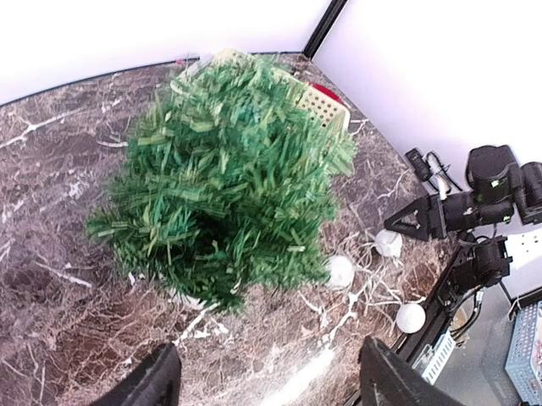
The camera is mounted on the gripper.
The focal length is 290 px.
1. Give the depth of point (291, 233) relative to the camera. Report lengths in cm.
Close to 18 centimeters.
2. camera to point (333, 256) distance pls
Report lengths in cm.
Maybe 42 centimeters.
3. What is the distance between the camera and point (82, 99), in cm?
The camera is 43 centimeters from point (82, 99).
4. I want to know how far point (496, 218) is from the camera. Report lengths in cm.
Approximately 32 centimeters.
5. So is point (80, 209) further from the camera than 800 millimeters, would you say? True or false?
false
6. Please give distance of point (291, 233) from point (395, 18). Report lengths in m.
roughly 0.76 meters
